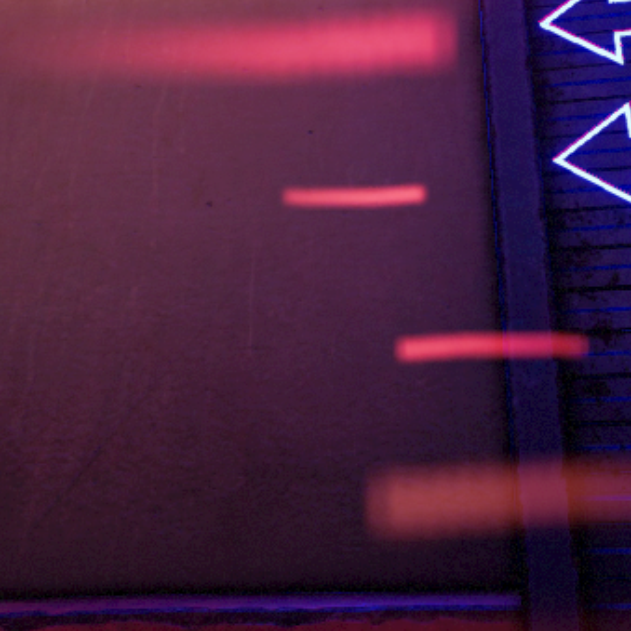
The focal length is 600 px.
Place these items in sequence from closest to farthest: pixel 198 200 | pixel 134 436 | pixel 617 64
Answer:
pixel 617 64 < pixel 134 436 < pixel 198 200

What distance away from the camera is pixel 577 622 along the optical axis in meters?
4.01

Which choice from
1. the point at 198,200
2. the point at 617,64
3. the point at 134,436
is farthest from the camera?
the point at 198,200

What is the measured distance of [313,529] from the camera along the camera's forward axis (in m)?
5.36

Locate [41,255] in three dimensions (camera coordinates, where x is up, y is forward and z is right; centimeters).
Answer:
(63, 640, -263)

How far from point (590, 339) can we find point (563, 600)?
188cm

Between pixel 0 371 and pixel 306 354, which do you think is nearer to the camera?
pixel 306 354

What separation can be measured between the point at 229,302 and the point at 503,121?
3.08m

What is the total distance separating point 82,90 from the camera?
22.2 ft

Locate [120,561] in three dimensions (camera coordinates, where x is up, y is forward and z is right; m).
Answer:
(-2.06, 5.67, -1.59)

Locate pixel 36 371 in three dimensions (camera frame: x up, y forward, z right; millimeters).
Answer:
(-474, 6149, -2523)

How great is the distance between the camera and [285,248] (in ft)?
19.6

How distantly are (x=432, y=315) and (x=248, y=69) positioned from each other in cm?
343

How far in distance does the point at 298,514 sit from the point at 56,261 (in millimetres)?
3428

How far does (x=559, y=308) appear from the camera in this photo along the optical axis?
465cm

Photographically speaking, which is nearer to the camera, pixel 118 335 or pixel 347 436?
pixel 347 436

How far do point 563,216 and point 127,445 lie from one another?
14.4 feet

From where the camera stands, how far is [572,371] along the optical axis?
453 centimetres

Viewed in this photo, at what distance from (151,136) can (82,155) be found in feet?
2.37

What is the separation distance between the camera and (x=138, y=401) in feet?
19.5

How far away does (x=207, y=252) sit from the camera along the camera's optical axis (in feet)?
20.2

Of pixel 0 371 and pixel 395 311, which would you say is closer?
pixel 395 311

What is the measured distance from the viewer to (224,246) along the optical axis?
613 cm
